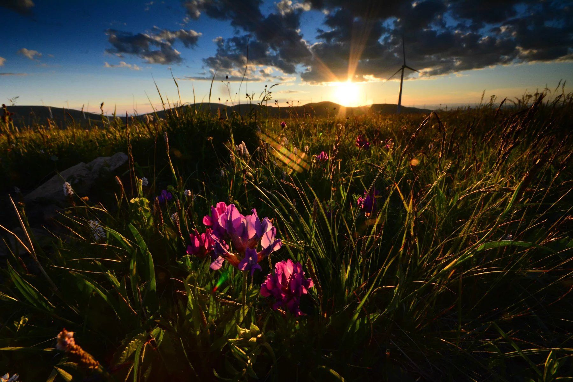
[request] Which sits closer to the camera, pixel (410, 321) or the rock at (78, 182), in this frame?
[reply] pixel (410, 321)
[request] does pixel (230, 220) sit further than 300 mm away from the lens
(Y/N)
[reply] Y
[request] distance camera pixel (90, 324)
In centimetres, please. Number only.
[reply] 67.9
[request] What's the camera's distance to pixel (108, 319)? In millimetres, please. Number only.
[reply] 687
